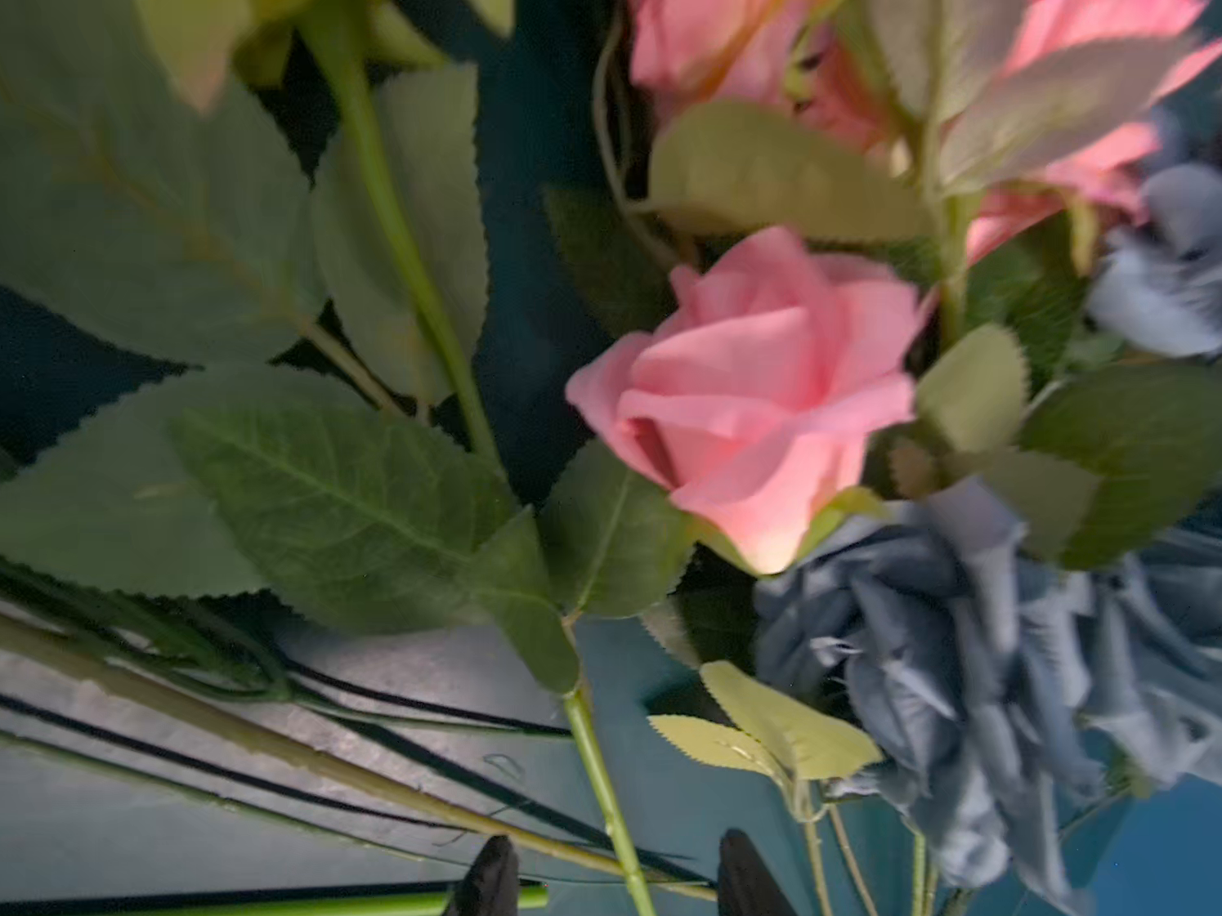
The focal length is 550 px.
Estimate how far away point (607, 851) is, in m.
0.169
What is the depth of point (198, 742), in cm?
10.5
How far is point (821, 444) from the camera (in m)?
0.085
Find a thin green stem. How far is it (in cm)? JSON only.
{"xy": [602, 797], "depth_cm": 14.7}
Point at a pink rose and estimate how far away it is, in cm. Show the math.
Position in the image: (752, 397)
Edges: (665, 489), (861, 258)
Span in the image = √((861 - 665)² + (489 - 258)²) = 303 px
True span ≈ 5.0 cm
Distance from the camera = focal length × true span / span in the image = 550 × 5.0 / 303 = 9.1 cm
